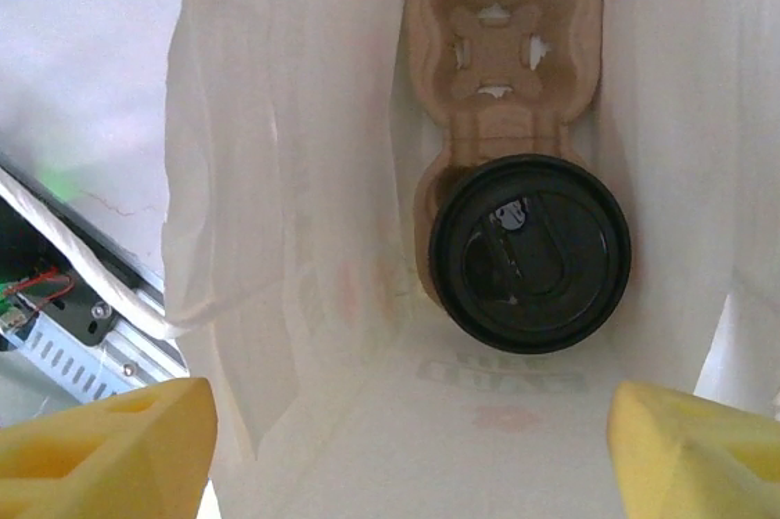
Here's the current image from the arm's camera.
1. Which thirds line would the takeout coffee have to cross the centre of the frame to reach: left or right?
left
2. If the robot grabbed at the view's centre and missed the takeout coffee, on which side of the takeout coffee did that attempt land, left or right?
left
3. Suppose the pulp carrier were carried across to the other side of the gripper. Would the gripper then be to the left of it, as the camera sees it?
no
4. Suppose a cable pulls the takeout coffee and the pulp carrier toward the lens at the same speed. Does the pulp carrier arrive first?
no
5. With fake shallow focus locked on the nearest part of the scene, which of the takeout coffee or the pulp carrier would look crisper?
the takeout coffee
